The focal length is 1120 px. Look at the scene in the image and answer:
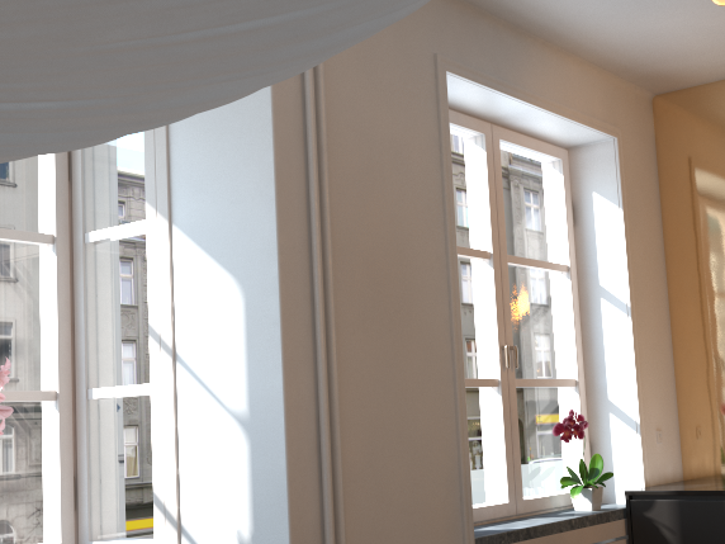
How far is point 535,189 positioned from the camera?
5502 cm

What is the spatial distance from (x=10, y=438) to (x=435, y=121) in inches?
1937

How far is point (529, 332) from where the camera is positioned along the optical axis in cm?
5303

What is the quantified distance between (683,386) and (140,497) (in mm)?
51696

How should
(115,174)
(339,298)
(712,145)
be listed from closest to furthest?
(339,298) → (712,145) → (115,174)

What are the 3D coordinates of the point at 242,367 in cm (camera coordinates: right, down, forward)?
(-36, 28, 332)

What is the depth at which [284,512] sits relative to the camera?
3.18 m

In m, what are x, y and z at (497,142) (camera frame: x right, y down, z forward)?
(0.58, -0.55, 4.83)

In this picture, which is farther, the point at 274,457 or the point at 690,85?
the point at 690,85

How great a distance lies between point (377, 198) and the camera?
12.1ft

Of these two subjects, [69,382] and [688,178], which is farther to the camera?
[688,178]

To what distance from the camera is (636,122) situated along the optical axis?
546 cm

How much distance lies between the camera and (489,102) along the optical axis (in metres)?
4.53

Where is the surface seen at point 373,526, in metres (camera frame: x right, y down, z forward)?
(0.03, 0.79, 3.46)

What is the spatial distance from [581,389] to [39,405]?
159 ft

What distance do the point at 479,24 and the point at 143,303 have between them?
5345 cm

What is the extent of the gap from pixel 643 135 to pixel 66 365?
3.10 metres

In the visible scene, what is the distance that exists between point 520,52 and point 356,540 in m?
2.20

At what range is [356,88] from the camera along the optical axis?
12.1 feet

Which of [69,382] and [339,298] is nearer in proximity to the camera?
[339,298]

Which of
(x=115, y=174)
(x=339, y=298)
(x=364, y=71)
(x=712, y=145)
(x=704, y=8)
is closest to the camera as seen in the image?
(x=339, y=298)

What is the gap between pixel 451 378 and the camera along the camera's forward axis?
391 cm

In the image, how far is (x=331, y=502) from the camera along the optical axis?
326 cm
